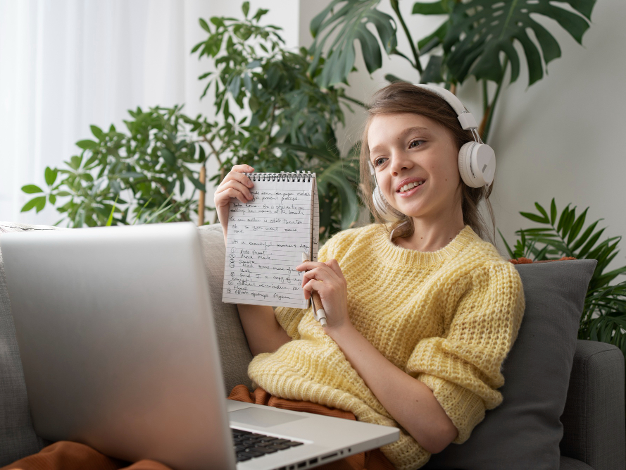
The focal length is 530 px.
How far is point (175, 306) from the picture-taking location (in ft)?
1.82

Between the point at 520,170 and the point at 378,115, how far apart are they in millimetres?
1200

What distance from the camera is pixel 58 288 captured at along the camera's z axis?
66cm

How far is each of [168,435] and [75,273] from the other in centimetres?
22

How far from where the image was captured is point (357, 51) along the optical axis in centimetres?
267

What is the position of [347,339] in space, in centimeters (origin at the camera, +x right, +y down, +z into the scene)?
(6, 19, 96)

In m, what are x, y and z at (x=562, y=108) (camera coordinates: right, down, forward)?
(0.94, -0.48, 2.00)

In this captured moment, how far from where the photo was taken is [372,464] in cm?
88

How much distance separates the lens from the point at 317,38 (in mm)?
2709

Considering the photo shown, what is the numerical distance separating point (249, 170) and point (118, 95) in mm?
1624

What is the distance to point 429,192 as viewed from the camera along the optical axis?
1.08m

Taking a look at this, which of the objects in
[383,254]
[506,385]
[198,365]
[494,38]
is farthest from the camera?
[494,38]

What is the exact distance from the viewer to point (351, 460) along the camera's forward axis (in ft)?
2.69

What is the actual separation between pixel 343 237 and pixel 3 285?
0.68 m

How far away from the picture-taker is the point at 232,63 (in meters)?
2.95

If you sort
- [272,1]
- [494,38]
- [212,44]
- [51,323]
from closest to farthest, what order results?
[51,323] → [494,38] → [212,44] → [272,1]

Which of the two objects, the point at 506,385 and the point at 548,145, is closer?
the point at 506,385

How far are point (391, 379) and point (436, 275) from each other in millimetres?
225

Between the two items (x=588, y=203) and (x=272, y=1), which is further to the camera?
(x=272, y=1)

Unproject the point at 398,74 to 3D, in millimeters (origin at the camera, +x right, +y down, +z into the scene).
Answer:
(406, -757, 2515)

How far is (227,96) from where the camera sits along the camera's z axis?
2.46 m

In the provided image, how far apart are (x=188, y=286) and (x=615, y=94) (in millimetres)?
1848

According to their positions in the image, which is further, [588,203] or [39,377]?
[588,203]
